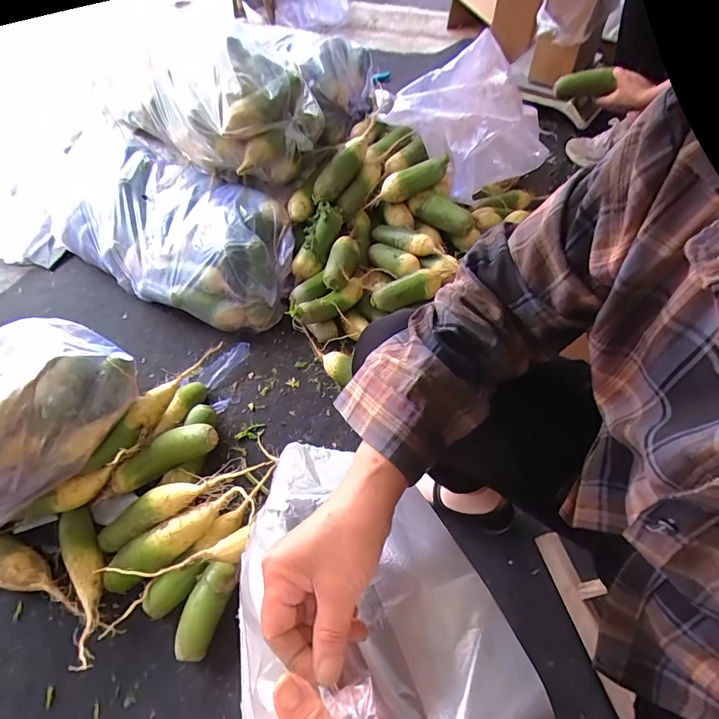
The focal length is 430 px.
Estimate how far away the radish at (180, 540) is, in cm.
63.5
